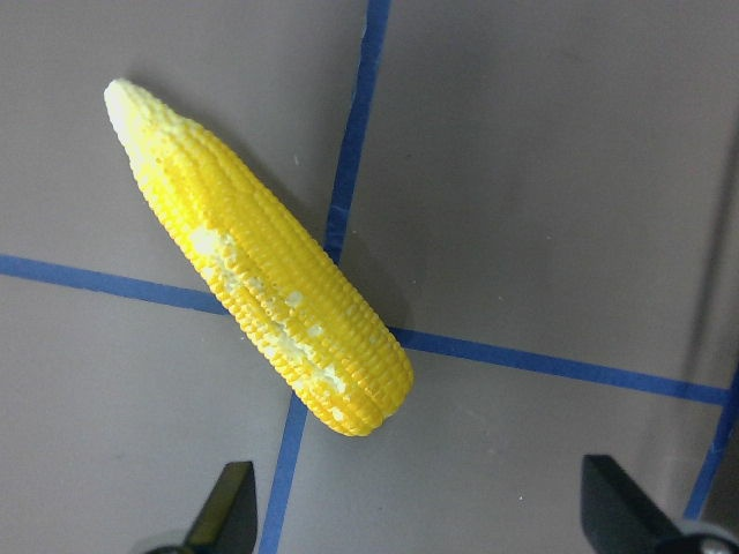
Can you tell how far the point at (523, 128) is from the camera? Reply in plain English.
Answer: The estimated depth of the point at (523, 128) from the camera is 27.1 centimetres.
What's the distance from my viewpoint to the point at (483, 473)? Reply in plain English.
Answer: The z-distance from the camera to the point at (483, 473) is 30.7 centimetres.
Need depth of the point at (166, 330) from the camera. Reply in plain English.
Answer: The image puts the point at (166, 330) at a depth of 27.3 centimetres.
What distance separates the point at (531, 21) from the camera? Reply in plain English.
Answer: The camera sees the point at (531, 21) at a depth of 26.1 centimetres.
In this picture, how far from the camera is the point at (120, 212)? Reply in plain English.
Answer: From where the picture was taken, the point at (120, 212) is about 25.9 centimetres away.
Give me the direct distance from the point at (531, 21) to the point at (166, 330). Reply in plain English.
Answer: The distance from the point at (531, 21) to the point at (166, 330) is 23.8 centimetres.
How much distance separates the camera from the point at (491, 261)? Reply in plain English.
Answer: The estimated depth of the point at (491, 261) from the camera is 28.3 centimetres.
